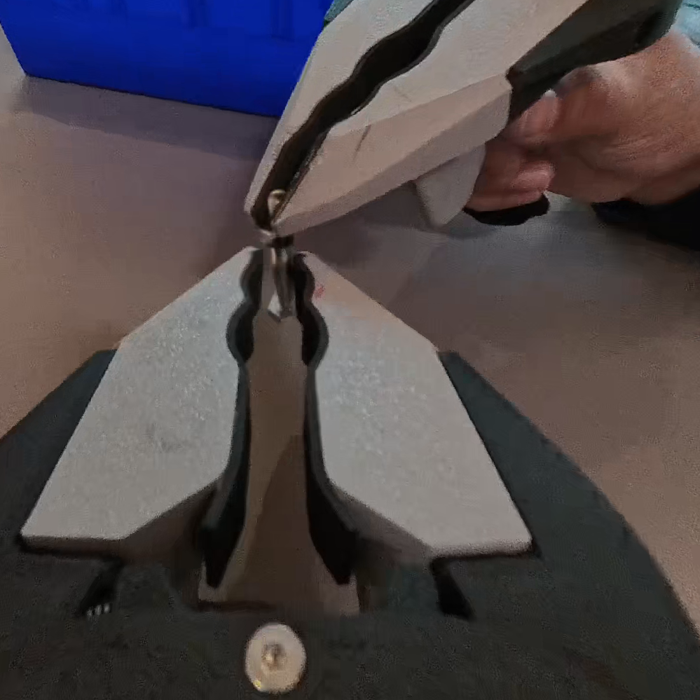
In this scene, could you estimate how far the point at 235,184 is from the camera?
264mm

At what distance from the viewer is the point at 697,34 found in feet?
7.61

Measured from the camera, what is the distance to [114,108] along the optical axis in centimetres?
29.0

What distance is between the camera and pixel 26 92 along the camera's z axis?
0.29m

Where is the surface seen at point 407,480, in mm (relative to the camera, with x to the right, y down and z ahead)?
(7, 18, 76)

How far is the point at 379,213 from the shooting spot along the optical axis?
0.874 ft

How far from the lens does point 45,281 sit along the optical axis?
0.693ft

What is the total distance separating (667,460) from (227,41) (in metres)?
0.28

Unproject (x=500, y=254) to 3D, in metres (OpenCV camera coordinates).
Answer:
(0.071, -0.049, 0.260)

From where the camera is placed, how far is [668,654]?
6.3 centimetres

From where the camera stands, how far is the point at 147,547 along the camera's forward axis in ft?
0.21
